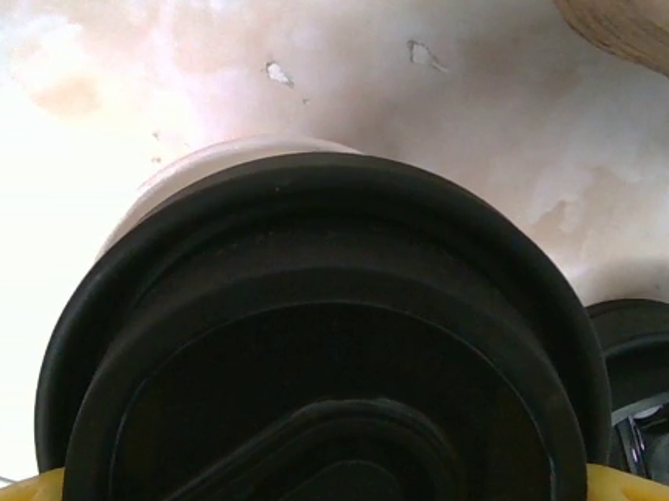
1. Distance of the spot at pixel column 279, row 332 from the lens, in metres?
Roughly 0.078 m from the viewpoint.
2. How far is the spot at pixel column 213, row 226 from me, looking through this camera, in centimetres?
I'd estimate 8.9 cm.
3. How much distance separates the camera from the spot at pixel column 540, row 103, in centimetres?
Estimated at 22.0 cm.
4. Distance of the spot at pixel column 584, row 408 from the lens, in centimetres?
The spot at pixel column 584, row 408 sits about 9.7 cm away.
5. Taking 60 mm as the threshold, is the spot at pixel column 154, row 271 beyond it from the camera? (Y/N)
Y
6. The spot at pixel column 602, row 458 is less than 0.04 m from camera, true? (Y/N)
N
